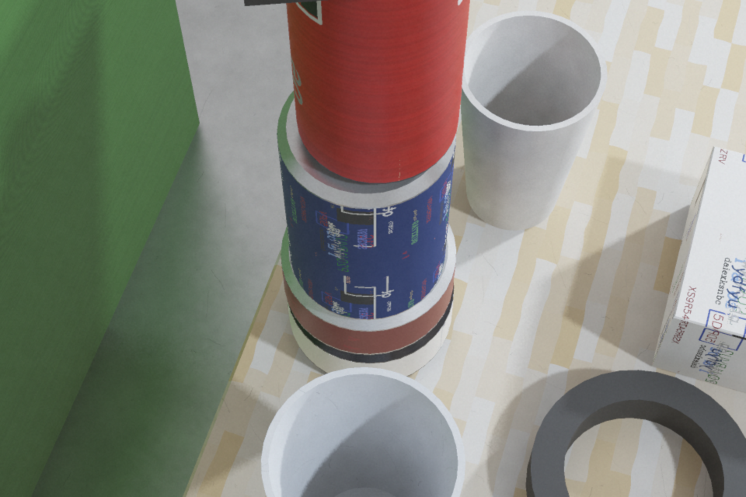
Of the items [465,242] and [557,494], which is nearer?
[557,494]

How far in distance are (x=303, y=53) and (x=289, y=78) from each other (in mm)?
1218

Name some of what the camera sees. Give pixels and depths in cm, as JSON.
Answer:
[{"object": "cup", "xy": [528, 91], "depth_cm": 71.3}]

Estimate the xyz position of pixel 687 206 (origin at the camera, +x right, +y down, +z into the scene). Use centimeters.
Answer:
(17.3, -2.3, 74.5)

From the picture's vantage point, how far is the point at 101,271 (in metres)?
1.454

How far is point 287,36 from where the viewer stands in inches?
67.80

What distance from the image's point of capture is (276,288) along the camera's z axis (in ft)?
2.364

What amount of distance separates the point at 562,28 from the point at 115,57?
0.749 m

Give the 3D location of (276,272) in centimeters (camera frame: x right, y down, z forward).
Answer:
(-5.2, 1.3, 72.5)

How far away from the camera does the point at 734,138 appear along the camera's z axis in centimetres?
76.7

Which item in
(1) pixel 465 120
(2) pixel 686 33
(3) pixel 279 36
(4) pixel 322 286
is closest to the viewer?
(4) pixel 322 286

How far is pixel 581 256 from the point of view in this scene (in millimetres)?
730

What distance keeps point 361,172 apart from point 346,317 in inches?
4.65

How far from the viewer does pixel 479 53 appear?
0.675 metres

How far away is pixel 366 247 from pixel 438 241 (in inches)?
1.80

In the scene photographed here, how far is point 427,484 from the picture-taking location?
0.618 meters

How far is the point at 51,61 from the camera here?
1185 mm
